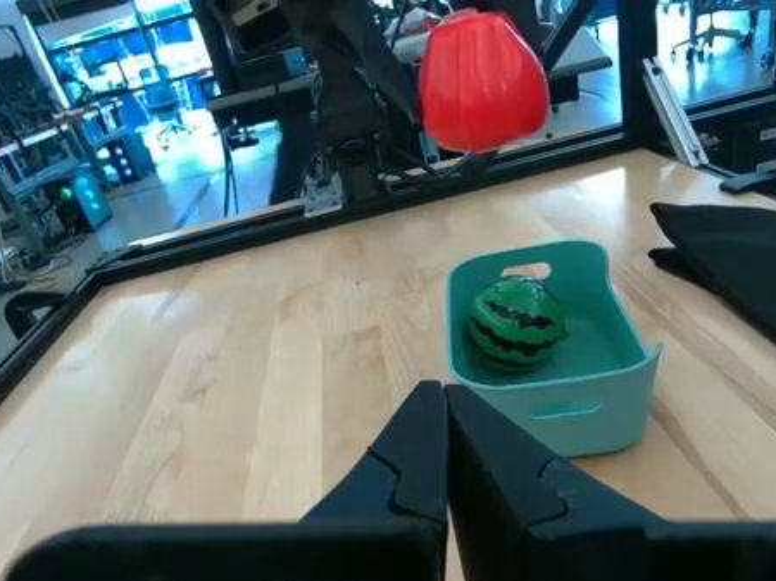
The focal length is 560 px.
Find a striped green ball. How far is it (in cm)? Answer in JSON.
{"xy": [514, 323], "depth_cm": 33.8}
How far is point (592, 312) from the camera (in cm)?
37.6
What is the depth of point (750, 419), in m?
0.283
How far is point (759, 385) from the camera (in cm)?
30.2
